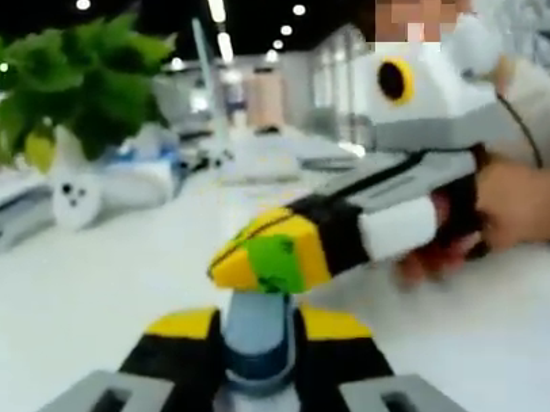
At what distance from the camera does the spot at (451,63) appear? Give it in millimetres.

105

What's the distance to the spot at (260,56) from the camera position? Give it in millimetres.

5660

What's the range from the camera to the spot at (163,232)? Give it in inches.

10.1

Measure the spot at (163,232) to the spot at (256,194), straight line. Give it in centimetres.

13.6

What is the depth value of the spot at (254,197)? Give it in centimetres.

34.5

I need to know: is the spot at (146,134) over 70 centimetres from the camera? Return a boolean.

false

